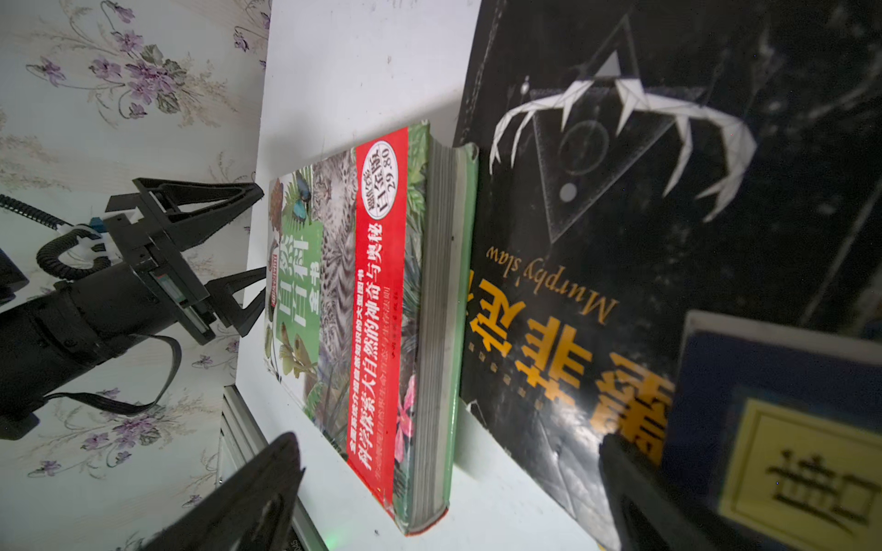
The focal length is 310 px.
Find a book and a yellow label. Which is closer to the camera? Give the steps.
Book: at (372, 215), depth ≈ 17.0 cm
Yellow label: at (804, 475), depth ≈ 6.7 cm
Compare the depths: 6.7 < 17.0
Answer: yellow label
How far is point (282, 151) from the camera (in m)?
0.376
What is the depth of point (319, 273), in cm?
22.2
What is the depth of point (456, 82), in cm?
19.2
